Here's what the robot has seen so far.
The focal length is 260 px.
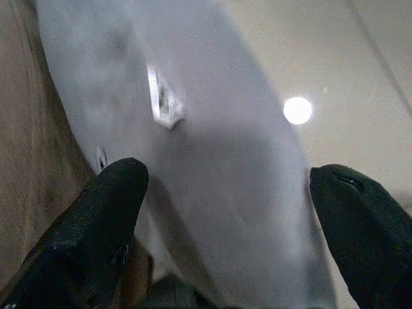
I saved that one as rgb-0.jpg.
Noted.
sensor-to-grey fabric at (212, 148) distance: 0.098 m
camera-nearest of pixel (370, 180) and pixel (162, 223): pixel (370, 180)
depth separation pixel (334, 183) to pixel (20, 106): 0.096 m
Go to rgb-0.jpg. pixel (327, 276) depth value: 0.097 m
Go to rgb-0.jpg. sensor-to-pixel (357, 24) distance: 0.608 m
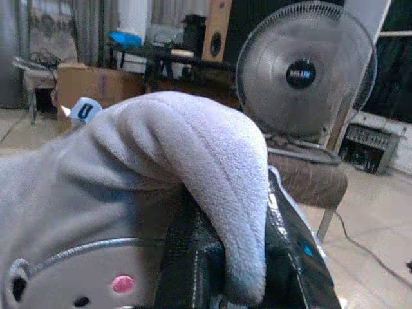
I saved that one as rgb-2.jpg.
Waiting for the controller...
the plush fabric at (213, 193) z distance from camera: 0.062 m
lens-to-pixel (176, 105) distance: 0.076 m
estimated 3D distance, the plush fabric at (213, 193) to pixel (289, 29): 0.998 m
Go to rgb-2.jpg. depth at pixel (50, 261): 0.093 m
